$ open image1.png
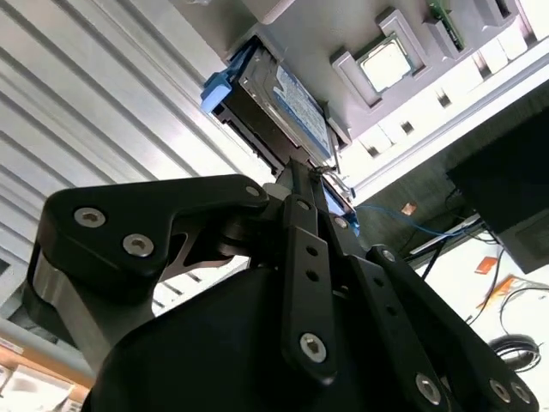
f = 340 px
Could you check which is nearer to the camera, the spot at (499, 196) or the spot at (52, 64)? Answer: It's the spot at (52, 64).
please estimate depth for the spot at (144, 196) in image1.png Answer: I'd say 8.7 cm.
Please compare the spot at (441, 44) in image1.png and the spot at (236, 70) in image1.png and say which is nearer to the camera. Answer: Going with the spot at (236, 70) in image1.png.
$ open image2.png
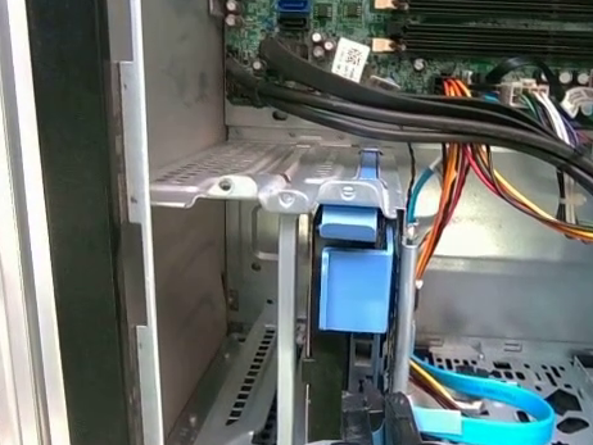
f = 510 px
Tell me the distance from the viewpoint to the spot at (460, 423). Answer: Maybe 15.4 cm.
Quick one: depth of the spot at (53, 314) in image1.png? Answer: Roughly 8.2 cm from the viewpoint.
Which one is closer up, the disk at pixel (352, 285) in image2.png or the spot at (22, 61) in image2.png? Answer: It looks like the disk at pixel (352, 285) in image2.png is nearer.
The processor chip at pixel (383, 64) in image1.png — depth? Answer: I'd estimate 28.1 cm.
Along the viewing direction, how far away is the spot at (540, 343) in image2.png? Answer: 31.8 cm from the camera.
